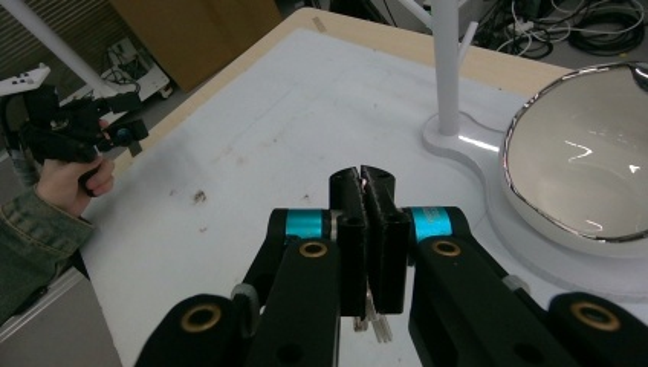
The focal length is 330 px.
Depth estimate for the bowl at pixel (589, 153), please. Use cm. About 27 centimetres.
Judging from the image, how far is the spot at pixel (366, 188) from the bowl at pixel (589, 153), in cm? About 26 centimetres.
If I'm looking through this camera, how far away is the spot at pixel (49, 17), in cm? About 220 centimetres.
i need the depth for the spot at pixel (188, 72)
Use cm. About 189 centimetres.
distance from camera to the spot at pixel (17, 332), in cm? About 135 centimetres.
What is the distance between the camera and the spot at pixel (90, 78), in cm? About 194 centimetres.
What's the camera's distance to the spot at pixel (581, 225), in cm? About 27 centimetres.
